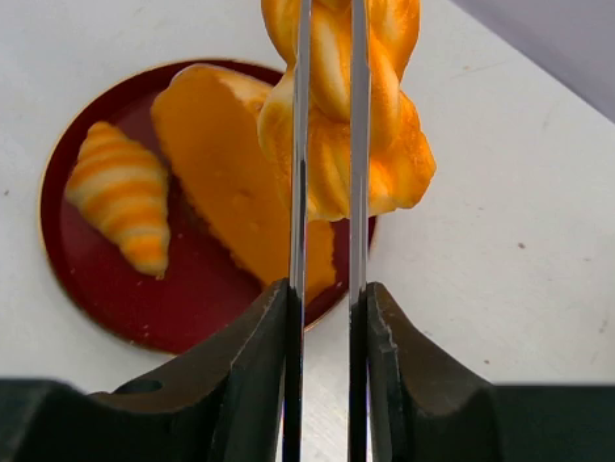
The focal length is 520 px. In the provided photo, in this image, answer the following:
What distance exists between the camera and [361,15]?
0.160m

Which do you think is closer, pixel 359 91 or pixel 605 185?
pixel 359 91

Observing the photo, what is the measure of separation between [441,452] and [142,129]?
0.518 m

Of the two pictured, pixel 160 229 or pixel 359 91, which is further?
pixel 160 229

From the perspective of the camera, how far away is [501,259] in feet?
1.656

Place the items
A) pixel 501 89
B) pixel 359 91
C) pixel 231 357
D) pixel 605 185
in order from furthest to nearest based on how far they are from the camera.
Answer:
pixel 501 89
pixel 605 185
pixel 359 91
pixel 231 357

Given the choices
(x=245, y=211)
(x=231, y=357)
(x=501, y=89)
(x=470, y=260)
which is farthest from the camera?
(x=501, y=89)

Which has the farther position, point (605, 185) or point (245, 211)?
point (605, 185)

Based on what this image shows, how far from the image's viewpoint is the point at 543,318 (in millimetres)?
485

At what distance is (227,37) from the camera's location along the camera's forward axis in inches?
22.71

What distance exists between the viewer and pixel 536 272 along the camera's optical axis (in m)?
0.503

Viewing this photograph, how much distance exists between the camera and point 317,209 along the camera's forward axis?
19.3 cm

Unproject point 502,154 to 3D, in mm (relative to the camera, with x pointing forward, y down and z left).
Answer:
(552, -85, -216)

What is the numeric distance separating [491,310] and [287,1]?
384mm

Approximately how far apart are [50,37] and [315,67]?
494 millimetres

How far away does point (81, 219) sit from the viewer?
0.476 meters

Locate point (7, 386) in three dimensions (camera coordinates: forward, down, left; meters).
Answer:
(0.036, 0.010, 0.020)

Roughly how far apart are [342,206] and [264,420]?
100 millimetres

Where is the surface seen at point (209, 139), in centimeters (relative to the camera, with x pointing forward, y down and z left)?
(44.8, -7.8, 8.3)

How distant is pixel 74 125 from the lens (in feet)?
1.612

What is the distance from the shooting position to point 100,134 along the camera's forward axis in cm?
47.8

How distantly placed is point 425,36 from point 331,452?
47.0cm

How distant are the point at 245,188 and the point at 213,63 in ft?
0.545
